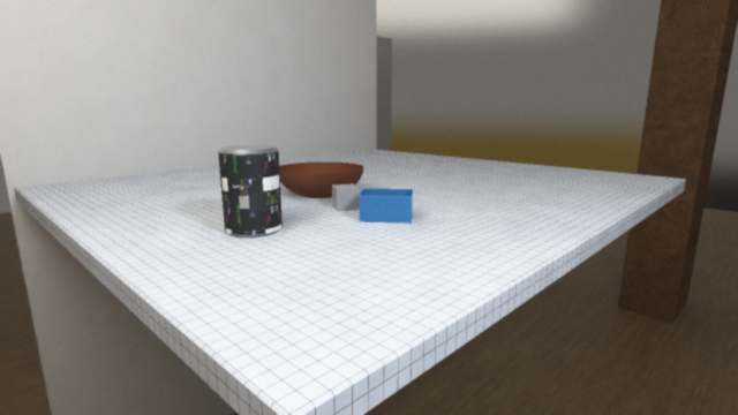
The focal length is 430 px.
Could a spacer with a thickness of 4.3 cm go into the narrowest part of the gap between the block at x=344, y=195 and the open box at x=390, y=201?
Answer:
No
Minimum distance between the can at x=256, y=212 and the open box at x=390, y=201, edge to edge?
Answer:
10.7 cm
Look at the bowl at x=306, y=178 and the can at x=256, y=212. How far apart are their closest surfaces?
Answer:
12.7 cm
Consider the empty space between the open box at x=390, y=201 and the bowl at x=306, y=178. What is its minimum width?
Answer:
8.5 cm
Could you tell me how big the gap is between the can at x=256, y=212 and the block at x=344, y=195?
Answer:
10.9 cm
